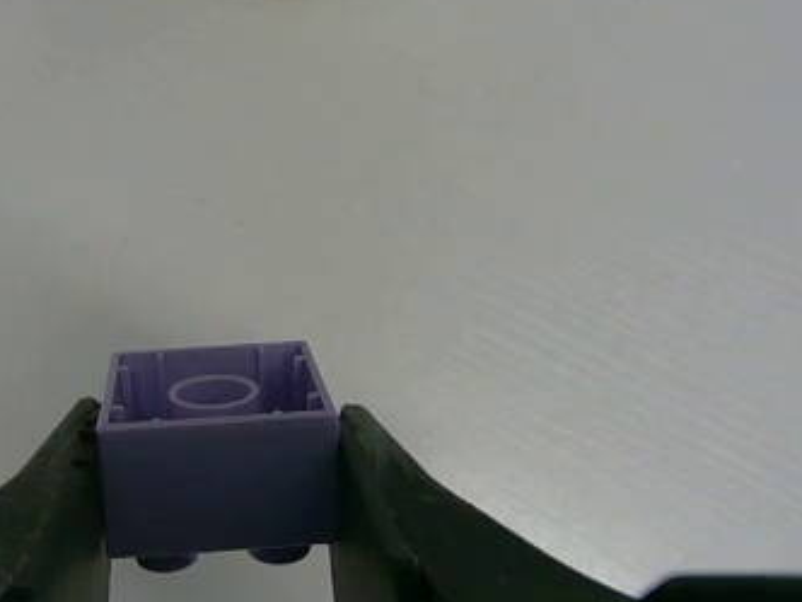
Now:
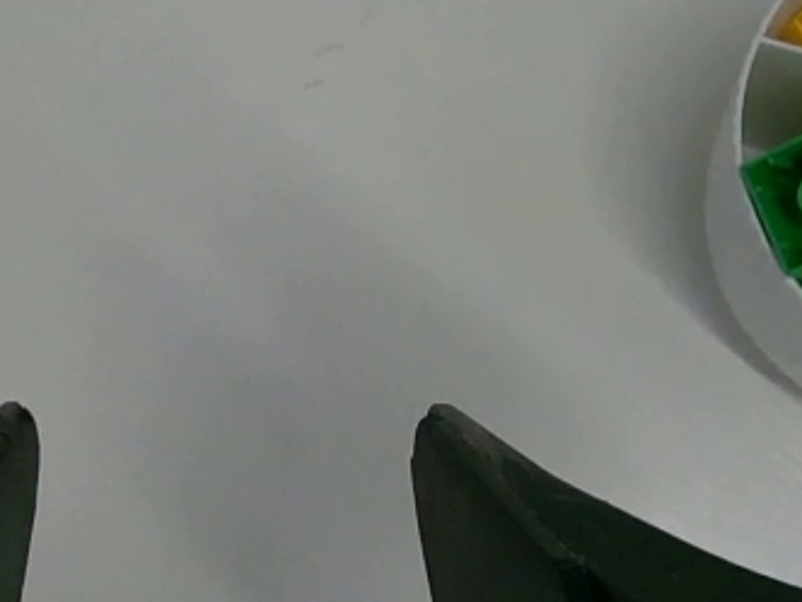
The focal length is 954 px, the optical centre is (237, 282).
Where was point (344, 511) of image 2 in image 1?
out of view
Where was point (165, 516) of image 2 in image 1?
out of view
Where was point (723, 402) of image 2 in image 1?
[159, 2]
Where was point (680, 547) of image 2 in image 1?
on the gripper
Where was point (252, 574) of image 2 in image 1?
out of view
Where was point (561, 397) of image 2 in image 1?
[15, 41]
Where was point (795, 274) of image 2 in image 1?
out of view
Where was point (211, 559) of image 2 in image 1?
out of view
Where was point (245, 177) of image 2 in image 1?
out of view
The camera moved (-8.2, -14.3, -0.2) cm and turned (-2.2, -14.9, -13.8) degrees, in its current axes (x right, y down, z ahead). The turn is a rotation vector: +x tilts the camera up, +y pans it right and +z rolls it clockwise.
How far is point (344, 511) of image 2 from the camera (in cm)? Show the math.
In image 1: out of view, so can't triangulate
Depth ≈ 34.9 cm
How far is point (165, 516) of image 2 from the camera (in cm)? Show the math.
In image 1: out of view, so can't triangulate
Depth ≈ 36.8 cm
